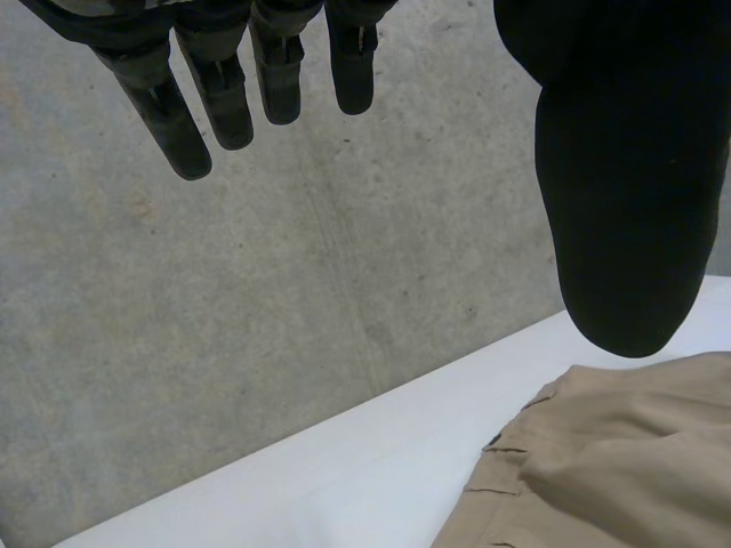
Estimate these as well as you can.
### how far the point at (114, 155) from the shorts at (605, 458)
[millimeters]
approximately 681 mm

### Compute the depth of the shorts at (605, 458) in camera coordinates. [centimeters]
approximately 37.0 cm

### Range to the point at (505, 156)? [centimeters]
approximately 82.5 cm

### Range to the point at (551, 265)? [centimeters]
approximately 88.3 cm

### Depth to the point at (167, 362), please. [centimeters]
approximately 66.5 cm

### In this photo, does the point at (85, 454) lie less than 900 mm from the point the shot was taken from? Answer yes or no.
yes

